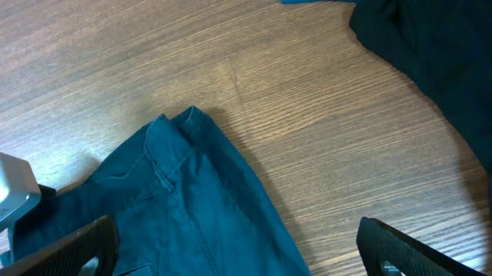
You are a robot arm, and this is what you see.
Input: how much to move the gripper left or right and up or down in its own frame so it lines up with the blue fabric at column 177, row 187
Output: Move the gripper 6.6 centimeters left and 7.5 centimeters down.
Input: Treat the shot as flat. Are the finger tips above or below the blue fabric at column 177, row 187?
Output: In the shot, the finger tips are below the blue fabric at column 177, row 187.
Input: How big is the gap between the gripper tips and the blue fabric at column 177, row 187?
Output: 16.3 centimeters, roughly.
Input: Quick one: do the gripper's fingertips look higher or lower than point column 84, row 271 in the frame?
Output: In the frame, the gripper's fingertips appear higher than point column 84, row 271.
